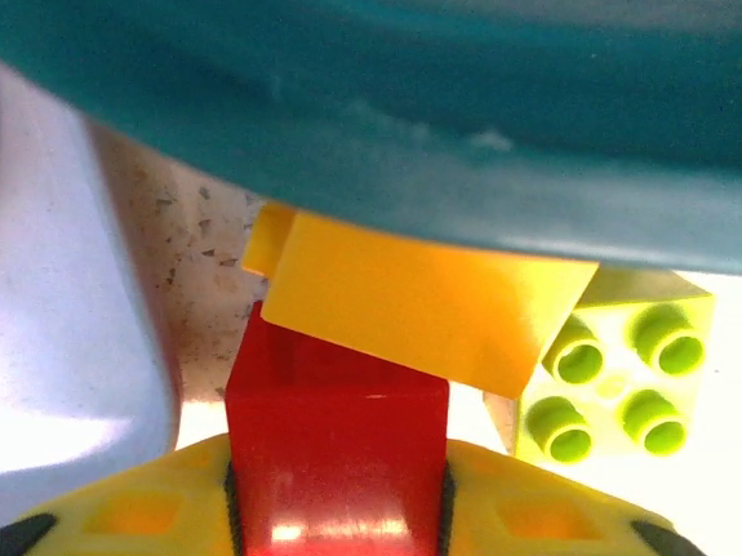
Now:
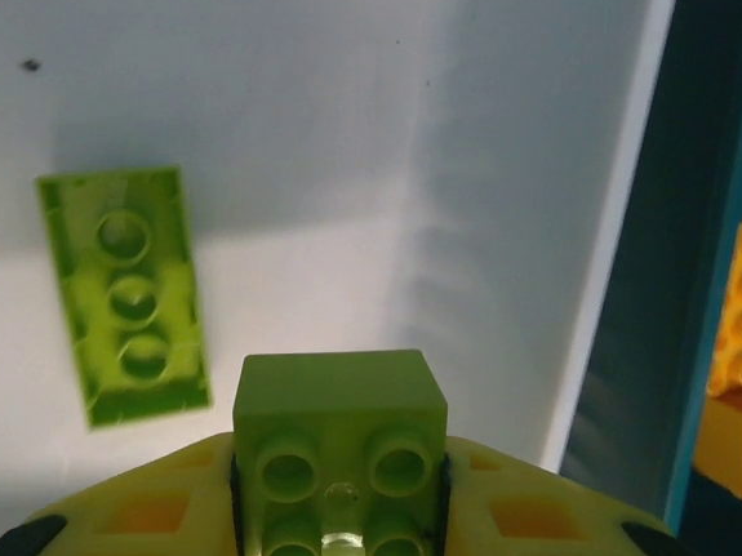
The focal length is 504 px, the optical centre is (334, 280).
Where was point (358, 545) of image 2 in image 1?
moved
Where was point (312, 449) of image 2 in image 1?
moved
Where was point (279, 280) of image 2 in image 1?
out of view
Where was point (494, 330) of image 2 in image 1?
out of view
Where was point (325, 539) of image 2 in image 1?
moved
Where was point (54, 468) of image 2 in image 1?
out of view
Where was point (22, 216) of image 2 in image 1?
out of view
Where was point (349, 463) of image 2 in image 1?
moved
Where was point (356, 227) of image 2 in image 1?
out of view
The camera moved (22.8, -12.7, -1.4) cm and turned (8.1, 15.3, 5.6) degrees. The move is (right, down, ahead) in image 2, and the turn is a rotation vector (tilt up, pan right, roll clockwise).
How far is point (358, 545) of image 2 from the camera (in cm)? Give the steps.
In image 1: it moved, so can't triangulate
Estimated depth ≈ 7.6 cm
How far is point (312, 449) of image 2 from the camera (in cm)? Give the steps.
In image 1: it moved, so can't triangulate
Estimated depth ≈ 6.9 cm
